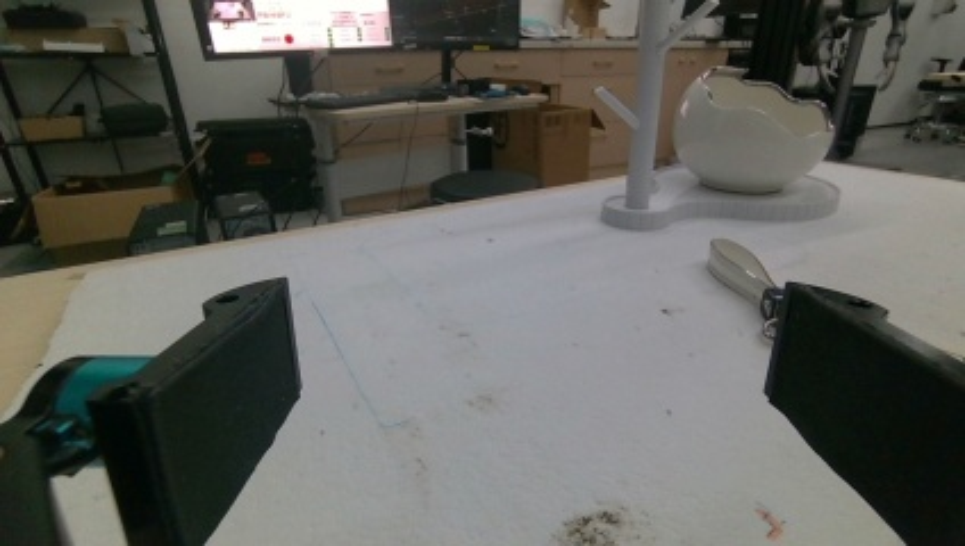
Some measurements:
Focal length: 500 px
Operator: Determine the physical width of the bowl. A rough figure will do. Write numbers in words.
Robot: Thirteen centimetres.
